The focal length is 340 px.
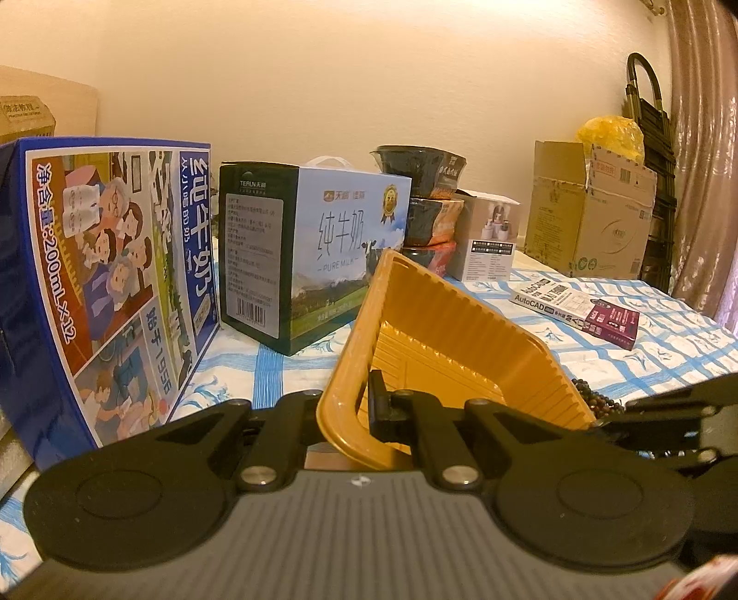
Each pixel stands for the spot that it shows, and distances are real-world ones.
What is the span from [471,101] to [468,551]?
141.2cm

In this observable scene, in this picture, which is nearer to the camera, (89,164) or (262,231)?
(89,164)

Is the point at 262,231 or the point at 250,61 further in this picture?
the point at 250,61

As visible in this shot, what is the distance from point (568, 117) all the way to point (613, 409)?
4.817ft

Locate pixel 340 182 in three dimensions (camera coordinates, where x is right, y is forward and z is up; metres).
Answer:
(-0.020, 0.361, 0.119)

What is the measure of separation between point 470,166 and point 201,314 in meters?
1.20

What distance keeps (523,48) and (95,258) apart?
1610 mm

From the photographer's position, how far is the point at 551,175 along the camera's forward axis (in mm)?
919

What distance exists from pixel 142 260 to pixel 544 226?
1.09 metres

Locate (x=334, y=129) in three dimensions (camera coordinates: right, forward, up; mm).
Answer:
(-88, 1111, 573)

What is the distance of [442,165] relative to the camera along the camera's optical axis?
547 millimetres

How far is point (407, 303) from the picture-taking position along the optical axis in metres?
0.33

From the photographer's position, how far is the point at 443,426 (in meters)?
0.08

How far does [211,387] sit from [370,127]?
3.583 ft

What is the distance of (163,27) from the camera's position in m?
0.82

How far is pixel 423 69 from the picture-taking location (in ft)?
3.51

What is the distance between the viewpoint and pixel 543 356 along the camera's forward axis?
291mm

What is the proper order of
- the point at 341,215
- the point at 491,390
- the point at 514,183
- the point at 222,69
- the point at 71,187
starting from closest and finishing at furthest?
the point at 71,187 < the point at 491,390 < the point at 341,215 < the point at 222,69 < the point at 514,183

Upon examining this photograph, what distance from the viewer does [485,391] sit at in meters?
0.31

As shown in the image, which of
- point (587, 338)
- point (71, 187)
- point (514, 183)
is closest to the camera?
point (71, 187)

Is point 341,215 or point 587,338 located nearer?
point 341,215

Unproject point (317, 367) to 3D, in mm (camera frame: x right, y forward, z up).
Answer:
(-44, 353, -78)

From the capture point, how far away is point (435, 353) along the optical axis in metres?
0.34
